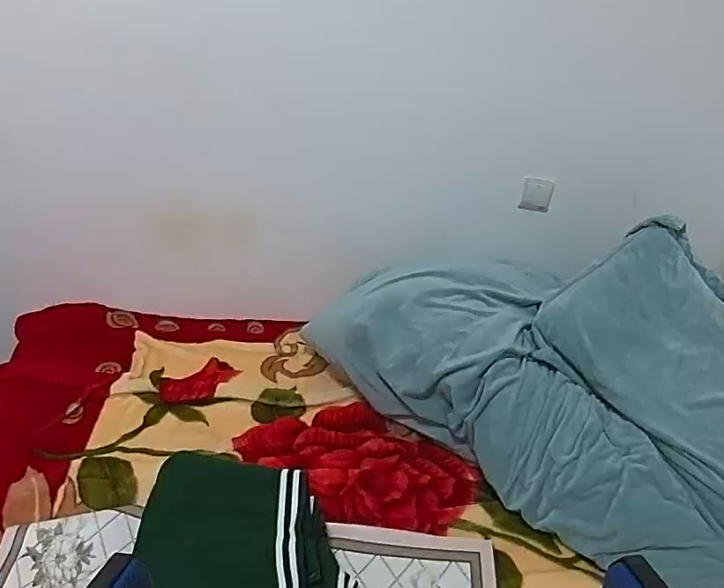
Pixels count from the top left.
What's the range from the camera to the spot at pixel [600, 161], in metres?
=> approx. 1.244 m
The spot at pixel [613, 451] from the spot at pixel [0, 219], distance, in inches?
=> approx. 59.8 in
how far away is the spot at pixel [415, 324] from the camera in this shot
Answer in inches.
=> approx. 39.6 in
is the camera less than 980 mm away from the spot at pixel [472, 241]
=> no
